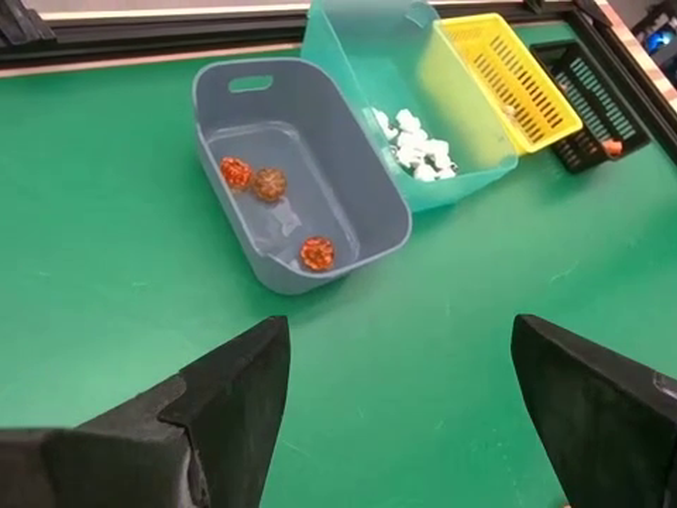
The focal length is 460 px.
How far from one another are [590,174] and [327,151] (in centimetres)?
36.9

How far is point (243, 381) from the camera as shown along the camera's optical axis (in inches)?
2.99

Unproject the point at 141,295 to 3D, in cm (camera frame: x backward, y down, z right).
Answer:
(-27.7, 2.5, -11.7)

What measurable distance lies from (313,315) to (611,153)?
0.418 m

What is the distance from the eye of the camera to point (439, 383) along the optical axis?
335 mm

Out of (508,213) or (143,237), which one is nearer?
(143,237)

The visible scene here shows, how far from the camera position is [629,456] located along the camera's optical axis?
0.064m

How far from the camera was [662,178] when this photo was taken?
2.026 feet

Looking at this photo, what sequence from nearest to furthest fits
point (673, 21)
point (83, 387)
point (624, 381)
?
point (624, 381) → point (83, 387) → point (673, 21)

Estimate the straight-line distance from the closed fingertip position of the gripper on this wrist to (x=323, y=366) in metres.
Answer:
0.205

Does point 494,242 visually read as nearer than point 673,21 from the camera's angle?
Yes

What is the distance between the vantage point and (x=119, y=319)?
0.873 ft

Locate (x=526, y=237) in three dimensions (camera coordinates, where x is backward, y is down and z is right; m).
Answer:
(-0.444, -0.016, 0.187)

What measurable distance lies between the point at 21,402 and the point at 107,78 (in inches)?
8.73

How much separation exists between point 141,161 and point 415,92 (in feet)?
0.886

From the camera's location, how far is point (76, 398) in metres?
0.241

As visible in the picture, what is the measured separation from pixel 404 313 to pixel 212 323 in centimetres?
14.3

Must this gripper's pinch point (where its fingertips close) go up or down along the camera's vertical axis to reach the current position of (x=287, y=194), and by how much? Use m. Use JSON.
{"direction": "up", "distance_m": 0.065}

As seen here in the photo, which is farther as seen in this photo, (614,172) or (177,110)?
(614,172)

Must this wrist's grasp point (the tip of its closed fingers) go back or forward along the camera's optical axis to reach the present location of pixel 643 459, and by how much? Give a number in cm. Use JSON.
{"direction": "back", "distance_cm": 4.7}

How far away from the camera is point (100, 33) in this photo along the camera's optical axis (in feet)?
1.071

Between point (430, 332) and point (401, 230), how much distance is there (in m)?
0.094

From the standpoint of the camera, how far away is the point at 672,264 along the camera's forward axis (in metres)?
0.533

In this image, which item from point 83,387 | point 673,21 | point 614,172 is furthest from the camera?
point 673,21

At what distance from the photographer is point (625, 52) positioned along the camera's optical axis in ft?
2.345

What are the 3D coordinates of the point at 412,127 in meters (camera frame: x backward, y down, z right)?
(-0.418, -0.116, 0.069)

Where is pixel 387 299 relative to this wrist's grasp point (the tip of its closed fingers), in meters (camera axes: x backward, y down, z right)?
(-0.238, 0.015, 0.022)
